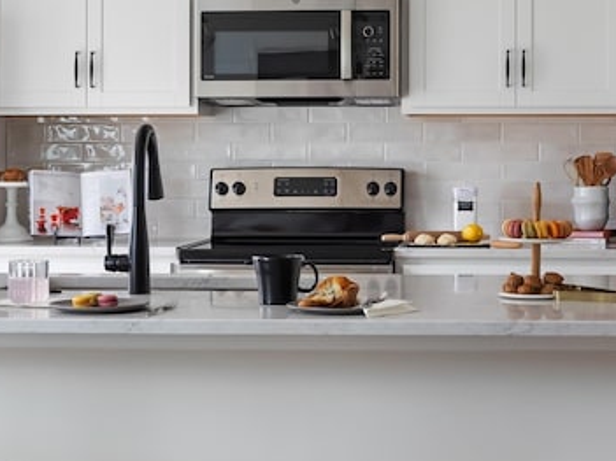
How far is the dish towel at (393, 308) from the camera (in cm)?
207.4
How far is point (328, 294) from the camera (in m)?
2.14
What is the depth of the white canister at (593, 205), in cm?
414.8
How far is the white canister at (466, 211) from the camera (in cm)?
424.6
